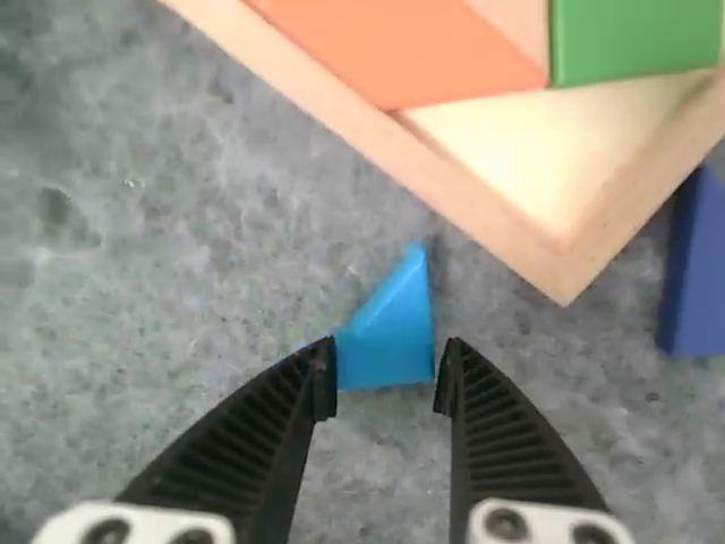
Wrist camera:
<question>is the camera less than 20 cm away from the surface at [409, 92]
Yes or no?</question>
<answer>yes</answer>
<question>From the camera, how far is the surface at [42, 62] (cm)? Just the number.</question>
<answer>11.6</answer>
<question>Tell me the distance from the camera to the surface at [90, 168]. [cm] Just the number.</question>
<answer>12.2</answer>
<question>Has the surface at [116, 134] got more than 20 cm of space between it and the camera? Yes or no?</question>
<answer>no</answer>
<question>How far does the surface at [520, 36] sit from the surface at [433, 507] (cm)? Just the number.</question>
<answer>12.6</answer>
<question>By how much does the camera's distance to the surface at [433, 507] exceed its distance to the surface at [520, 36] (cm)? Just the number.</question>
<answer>4.1</answer>
